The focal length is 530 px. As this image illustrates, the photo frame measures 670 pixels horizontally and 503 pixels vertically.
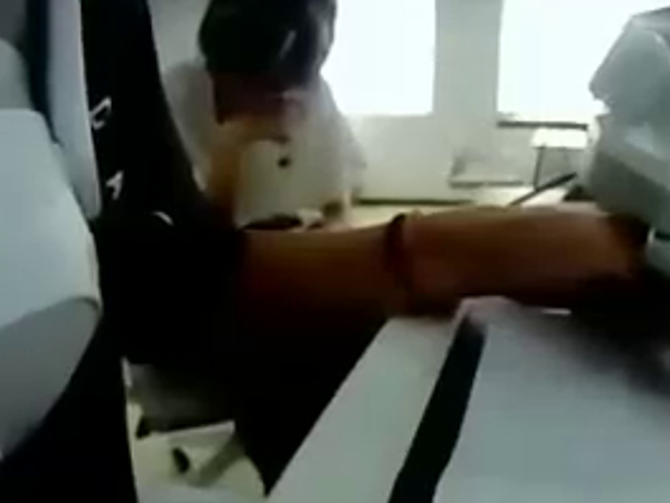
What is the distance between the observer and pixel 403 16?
14.645 feet

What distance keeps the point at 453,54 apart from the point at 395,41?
54.5cm

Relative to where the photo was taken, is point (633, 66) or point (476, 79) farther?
point (476, 79)

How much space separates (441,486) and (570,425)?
5.5cm

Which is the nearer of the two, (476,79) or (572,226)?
(572,226)

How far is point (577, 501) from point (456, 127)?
4.645 metres

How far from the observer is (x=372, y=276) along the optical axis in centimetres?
29.3

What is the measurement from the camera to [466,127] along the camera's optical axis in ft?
14.740

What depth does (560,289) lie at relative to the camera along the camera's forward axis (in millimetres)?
228

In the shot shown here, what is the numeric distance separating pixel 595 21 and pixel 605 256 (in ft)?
14.825

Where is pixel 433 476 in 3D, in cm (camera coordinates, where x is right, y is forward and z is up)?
(2.8, 15.9, -7.2)

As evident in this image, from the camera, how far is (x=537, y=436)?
0.541 ft

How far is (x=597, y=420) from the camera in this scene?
16.7 cm

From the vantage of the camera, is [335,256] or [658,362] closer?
[658,362]

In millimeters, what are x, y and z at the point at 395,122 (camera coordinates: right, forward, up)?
(506, 4724, 1159)

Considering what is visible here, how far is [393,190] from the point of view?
191.16 inches

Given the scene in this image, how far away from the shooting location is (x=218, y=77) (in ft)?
2.731

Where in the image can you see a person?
(269, 97)
